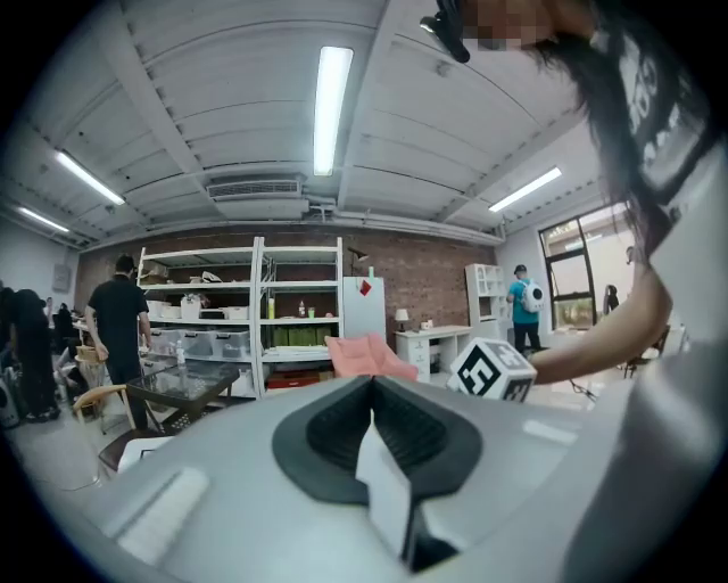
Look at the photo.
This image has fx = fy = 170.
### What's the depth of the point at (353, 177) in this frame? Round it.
2.2 m.

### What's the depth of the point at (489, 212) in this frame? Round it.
3.0 m.

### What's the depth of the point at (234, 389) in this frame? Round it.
1.6 m.

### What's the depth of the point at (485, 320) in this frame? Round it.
3.3 m.

